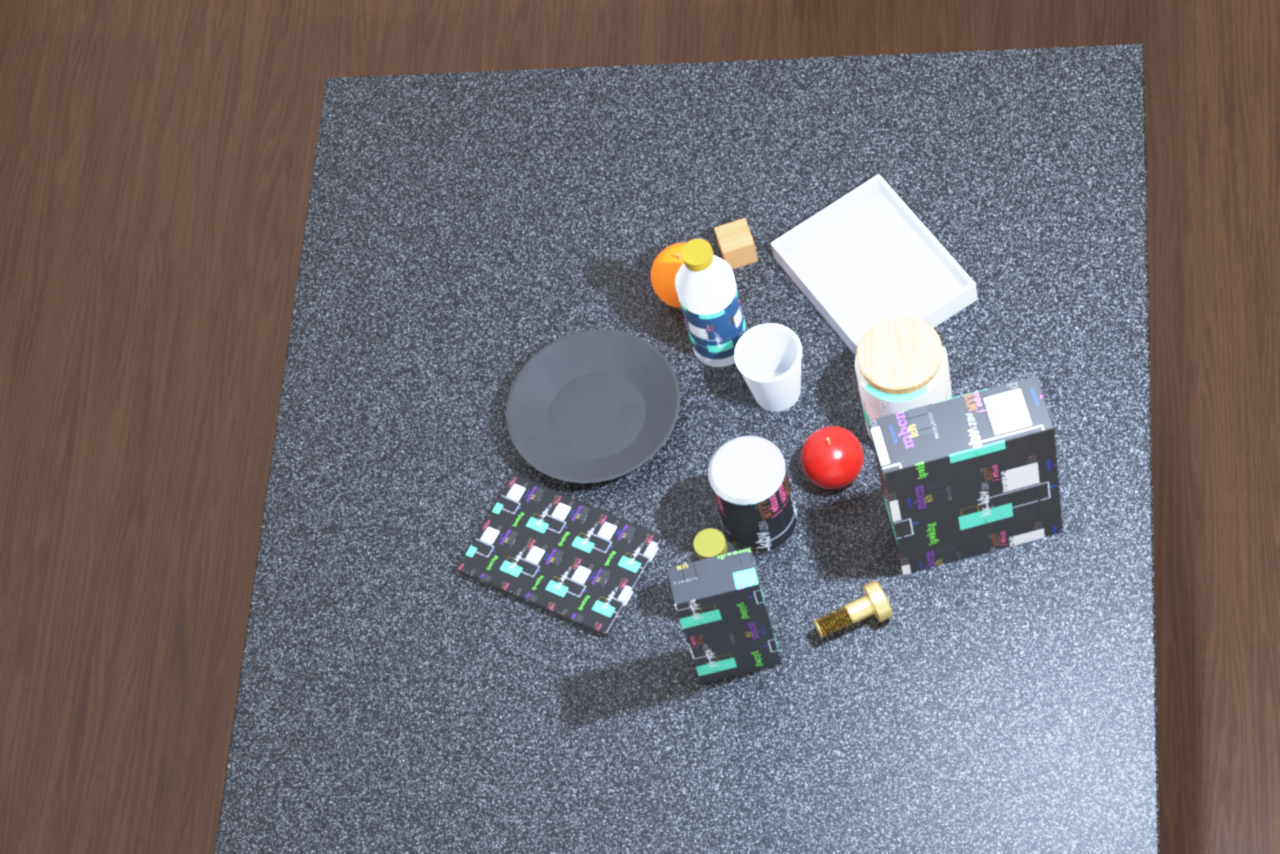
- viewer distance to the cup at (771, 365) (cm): 298
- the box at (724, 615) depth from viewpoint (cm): 272
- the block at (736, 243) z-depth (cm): 303
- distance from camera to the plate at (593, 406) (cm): 300
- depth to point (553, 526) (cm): 293
